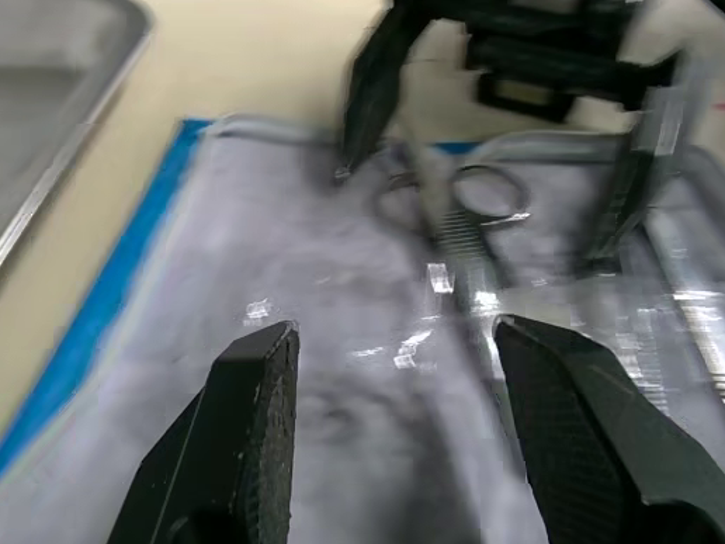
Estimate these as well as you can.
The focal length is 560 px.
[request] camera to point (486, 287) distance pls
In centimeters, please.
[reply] ~13.1 cm.
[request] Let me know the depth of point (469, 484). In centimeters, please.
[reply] ~9.8 cm.
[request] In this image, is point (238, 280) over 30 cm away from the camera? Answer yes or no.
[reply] No.
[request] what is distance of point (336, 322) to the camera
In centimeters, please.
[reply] ~12.4 cm.
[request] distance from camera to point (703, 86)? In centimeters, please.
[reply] ~15.9 cm.
